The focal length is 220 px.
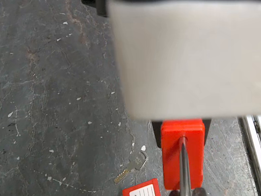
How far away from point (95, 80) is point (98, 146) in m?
0.12

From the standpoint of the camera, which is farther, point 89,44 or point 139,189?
point 89,44

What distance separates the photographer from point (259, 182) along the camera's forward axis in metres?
0.29

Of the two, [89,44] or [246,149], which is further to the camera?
[89,44]

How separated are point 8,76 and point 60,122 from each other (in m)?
0.15

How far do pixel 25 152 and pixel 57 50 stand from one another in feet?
0.63

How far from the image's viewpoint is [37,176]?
14.12 inches

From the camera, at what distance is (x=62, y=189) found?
34.1 centimetres

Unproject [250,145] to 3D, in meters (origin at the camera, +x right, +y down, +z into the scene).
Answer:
(0.182, 0.069, 0.314)

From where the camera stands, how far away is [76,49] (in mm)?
477

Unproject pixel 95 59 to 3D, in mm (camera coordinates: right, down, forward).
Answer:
(-61, -70, 454)

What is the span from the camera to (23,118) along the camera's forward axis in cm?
41.5

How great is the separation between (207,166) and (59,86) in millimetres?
283

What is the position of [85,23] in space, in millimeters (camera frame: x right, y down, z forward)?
(-92, -153, 513)

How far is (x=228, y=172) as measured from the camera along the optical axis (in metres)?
0.30

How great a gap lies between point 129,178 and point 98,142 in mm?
71

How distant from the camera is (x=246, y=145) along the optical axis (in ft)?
1.06

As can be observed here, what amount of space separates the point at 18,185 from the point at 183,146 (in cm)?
31.9

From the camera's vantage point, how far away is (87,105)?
0.40 m

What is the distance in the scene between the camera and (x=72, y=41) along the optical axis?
0.49 m
